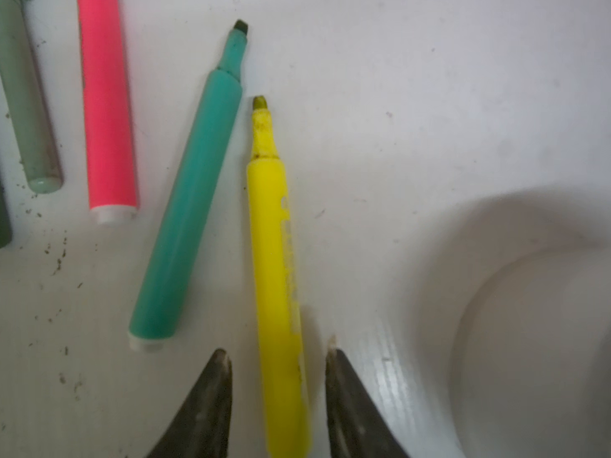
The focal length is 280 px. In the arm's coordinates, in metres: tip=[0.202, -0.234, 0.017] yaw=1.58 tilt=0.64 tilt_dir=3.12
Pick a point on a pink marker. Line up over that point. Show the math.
Pink marker: pixel (107, 117)
Spot straight below the gripper: (278, 369)
Error right in the image ≈ -0.064 m
Error up in the image ≈ 0.085 m
Image right, in the arm's axes = (cos(yaw), sin(yaw)) = (cos(1.58), sin(1.58)) = (-0.009, 1.000)
Image up, in the arm's axes = (-sin(yaw), cos(yaw)) = (-1.000, -0.009)
Move = error right × image right + error up × image up = -0.064 × (-0.009, 1.000) + 0.085 × (-1.000, -0.009) = (-0.084, -0.065) m
Target = tip + move = (0.202, -0.234) + (-0.084, -0.065) = (0.118, -0.299) m
Distance to move = √((-0.084)² + (-0.065)²) = 0.106 m
Already lined up (within 0.02 m)? 0.106 ≥ 0.02, so no
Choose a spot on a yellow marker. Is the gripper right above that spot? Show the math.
Yellow marker: pixel (285, 392)
Spot straight below the gripper: (278, 369)
Error right in the image ≈ 0.002 m
Error up in the image ≈ -0.006 m
Image right, in the arm's axes = (cos(yaw), sin(yaw)) = (cos(1.58), sin(1.58)) = (-0.009, 1.000)
Image up, in the arm's axes = (-sin(yaw), cos(yaw)) = (-1.000, -0.009)
Move = error right × image right + error up × image up = 0.002 × (-0.009, 1.000) + (-0.006) × (-1.000, -0.009) = (0.006, 0.002) m
Target = tip + move = (0.202, -0.234) + (0.006, 0.002) = (0.208, -0.232) m
Distance to move = √(0.006² + 0.002²) = 0.006 m
Lined up (within 0.02 m)? 0.006 < 0.02, so yes
